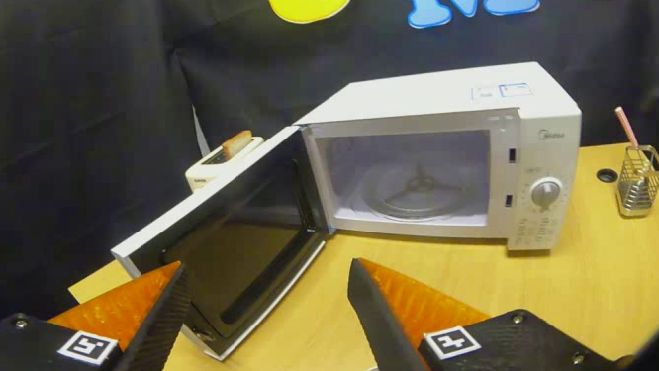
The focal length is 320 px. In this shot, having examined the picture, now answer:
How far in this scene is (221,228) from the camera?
329 millimetres

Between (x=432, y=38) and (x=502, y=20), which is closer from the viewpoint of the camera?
(x=502, y=20)

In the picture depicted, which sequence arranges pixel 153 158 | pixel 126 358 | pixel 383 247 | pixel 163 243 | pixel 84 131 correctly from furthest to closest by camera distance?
pixel 153 158, pixel 84 131, pixel 383 247, pixel 163 243, pixel 126 358

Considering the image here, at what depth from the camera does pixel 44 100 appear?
652mm

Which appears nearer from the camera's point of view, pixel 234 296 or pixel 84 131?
pixel 234 296

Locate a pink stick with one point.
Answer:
(627, 127)

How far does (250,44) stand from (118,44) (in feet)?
1.561

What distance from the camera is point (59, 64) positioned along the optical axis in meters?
0.667

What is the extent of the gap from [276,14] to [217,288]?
33.35 inches

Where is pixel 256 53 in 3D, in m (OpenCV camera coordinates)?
(-0.216, -0.465, 0.906)

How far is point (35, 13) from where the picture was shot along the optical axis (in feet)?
1.741

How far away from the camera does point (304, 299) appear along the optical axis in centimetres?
46.6

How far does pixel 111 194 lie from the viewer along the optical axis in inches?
35.85

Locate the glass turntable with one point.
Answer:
(419, 189)

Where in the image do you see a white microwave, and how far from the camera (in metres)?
(522,113), 0.311 metres

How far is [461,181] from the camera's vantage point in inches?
21.45

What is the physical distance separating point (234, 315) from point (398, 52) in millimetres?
737

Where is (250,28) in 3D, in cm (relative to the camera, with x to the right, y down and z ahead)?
(-22.8, -55.3, 86.4)

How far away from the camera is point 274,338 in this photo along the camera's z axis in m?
0.399

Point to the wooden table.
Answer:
[577,296]

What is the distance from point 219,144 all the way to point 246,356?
3.208ft
